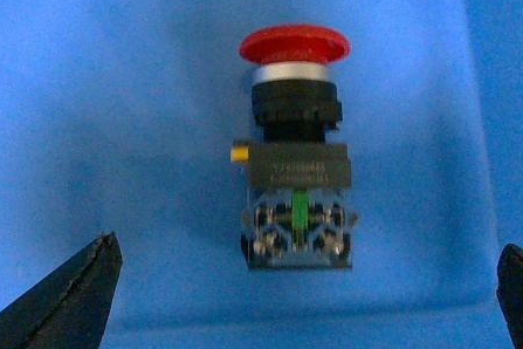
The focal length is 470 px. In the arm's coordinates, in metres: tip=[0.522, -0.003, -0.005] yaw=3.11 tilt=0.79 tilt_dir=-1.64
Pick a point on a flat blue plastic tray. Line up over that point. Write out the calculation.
Flat blue plastic tray: at (4, 146)
Where the gripper would land: (281, 248)
Gap right in the image: about -0.102 m
Gap up in the image: about 0.037 m
Image right, in the arm's axes = (cos(yaw), sin(yaw)) = (cos(3.11), sin(3.11)) = (-1.000, 0.032)
Image up, in the arm's axes = (-sin(yaw), cos(yaw)) = (-0.032, -1.000)
Move = gap right * image right + gap up * image up = -0.102 * (-1.000, 0.032) + 0.037 * (-0.032, -1.000) = (0.101, -0.040) m
Target = tip + move = (0.522, -0.003) + (0.101, -0.040) = (0.623, -0.043) m
Distance to move = sqrt(0.101^2 + (-0.040)^2) = 0.109 m
Already lined up (within 0.02 m)? 0.109 >= 0.02, so no
